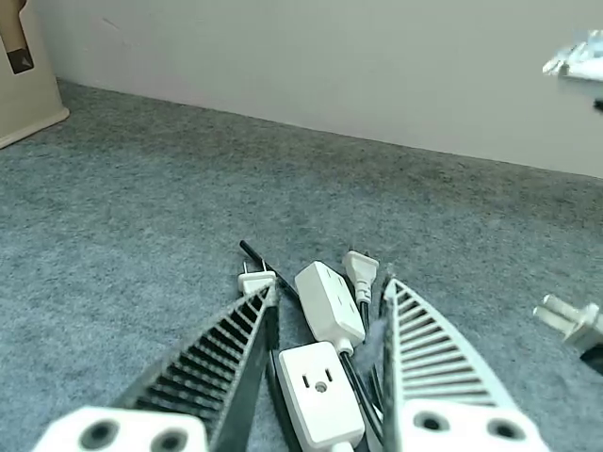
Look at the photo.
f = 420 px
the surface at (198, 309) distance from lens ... 0.244 m
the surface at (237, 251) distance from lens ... 0.285 m
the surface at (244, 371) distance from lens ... 0.099 m
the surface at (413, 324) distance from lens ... 0.105 m
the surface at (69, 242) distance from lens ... 0.278 m
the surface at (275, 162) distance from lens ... 0.378 m
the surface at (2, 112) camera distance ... 0.362 m
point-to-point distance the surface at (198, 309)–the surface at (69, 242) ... 0.105 m
